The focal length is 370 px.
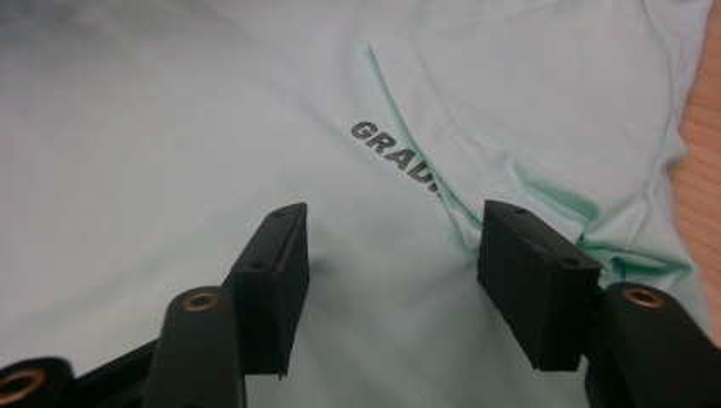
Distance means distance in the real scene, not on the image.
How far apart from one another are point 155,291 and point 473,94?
0.404 feet

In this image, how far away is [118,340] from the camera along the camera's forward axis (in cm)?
8.8

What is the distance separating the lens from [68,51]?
168 mm

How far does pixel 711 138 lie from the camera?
135mm

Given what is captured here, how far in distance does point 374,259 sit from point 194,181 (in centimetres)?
6.3

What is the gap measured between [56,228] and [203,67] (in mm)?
85

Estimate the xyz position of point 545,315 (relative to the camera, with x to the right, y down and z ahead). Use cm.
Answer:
(3.4, 2.0, 6.7)

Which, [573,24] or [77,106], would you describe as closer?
[77,106]

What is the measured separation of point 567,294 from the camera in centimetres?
6.4

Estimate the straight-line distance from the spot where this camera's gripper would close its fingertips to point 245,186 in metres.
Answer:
0.04

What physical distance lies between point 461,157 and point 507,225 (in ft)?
0.13

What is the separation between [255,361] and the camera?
6.7cm

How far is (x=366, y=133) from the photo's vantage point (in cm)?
12.8

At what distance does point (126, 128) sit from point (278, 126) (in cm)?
5.9

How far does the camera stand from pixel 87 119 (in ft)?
0.48

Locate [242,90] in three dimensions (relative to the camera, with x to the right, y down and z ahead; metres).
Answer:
(-0.048, -0.046, 0.152)

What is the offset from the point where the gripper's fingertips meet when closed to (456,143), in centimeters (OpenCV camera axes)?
(2.2, -2.6, 0.7)

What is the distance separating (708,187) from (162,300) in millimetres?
173

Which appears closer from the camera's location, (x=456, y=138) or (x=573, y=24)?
(x=456, y=138)

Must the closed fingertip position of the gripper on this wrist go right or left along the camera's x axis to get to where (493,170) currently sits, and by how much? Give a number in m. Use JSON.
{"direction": "right", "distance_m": 0.031}

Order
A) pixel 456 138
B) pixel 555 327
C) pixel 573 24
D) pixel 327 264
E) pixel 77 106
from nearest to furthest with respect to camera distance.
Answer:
pixel 555 327
pixel 327 264
pixel 456 138
pixel 77 106
pixel 573 24

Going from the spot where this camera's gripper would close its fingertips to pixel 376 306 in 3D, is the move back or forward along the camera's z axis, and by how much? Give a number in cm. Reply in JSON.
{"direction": "back", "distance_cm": 2.3}

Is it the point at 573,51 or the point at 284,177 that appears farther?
the point at 573,51

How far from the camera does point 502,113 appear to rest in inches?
5.18

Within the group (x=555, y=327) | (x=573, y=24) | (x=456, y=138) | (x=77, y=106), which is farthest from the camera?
(x=573, y=24)

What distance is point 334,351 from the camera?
0.279 ft

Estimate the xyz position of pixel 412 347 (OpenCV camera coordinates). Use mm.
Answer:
(12, 33, 85)
